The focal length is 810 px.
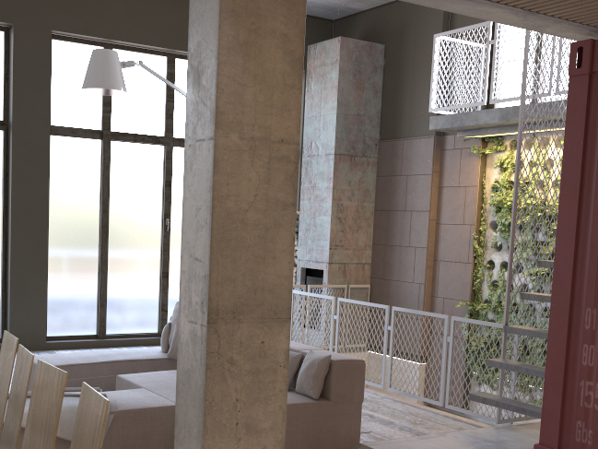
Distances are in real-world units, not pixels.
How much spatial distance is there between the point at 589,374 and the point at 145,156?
764 cm

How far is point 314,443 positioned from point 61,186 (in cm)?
628

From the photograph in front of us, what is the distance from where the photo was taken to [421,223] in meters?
11.5

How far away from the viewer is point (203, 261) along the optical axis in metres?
4.19

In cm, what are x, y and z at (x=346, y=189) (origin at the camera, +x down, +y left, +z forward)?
(-50, -69, 1199)

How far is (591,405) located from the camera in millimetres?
5708

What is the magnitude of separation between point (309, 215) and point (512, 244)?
17.2 ft

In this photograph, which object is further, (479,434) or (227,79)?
(479,434)

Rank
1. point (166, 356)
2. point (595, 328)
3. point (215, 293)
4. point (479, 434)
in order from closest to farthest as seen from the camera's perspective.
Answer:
1. point (215, 293)
2. point (595, 328)
3. point (479, 434)
4. point (166, 356)

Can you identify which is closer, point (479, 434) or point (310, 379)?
point (310, 379)

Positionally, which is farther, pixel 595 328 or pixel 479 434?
pixel 479 434

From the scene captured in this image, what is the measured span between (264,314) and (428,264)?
7298mm

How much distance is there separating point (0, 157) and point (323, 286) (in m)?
4.81

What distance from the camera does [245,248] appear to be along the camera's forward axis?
167 inches

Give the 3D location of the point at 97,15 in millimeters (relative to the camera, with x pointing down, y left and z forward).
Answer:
(-2822, 2740, 11097)

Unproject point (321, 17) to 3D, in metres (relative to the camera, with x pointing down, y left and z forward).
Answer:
(-3.23, -0.33, 13.22)

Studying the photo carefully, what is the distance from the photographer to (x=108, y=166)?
11.4m

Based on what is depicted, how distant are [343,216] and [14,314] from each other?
486 centimetres

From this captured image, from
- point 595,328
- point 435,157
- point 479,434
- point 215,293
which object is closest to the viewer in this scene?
point 215,293

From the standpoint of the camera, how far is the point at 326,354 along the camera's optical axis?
6.62 m

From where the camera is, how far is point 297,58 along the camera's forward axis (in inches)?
173

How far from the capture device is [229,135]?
4.18 metres

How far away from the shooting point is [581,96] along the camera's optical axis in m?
5.91
